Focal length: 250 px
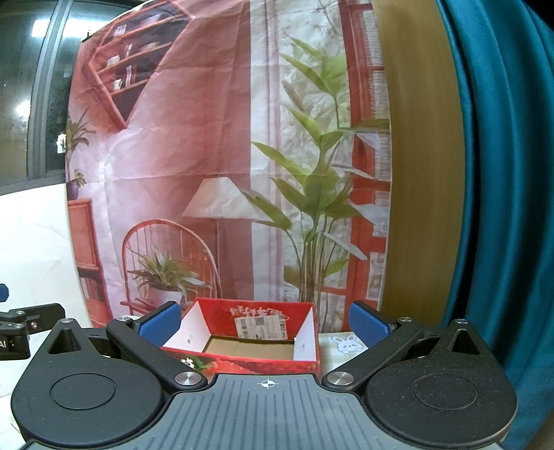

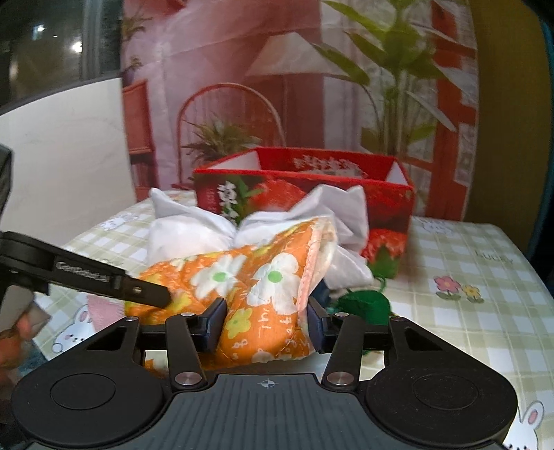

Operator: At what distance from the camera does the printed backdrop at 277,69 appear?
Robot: roughly 58.7 cm
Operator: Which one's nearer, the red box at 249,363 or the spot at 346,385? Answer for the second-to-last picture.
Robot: the spot at 346,385
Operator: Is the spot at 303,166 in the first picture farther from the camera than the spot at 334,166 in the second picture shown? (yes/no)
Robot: yes
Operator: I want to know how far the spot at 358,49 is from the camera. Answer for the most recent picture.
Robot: roughly 46.8 cm
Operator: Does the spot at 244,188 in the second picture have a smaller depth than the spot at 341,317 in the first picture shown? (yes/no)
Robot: yes
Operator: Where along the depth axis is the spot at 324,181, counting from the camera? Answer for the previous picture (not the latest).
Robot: roughly 68.1 cm
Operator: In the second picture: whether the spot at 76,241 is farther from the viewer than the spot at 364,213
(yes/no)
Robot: yes
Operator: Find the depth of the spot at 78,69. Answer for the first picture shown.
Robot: roughly 75.1 cm
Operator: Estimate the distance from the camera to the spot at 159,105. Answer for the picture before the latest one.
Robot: roughly 72.8 cm
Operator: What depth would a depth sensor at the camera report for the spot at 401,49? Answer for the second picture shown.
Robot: roughly 41.6 cm
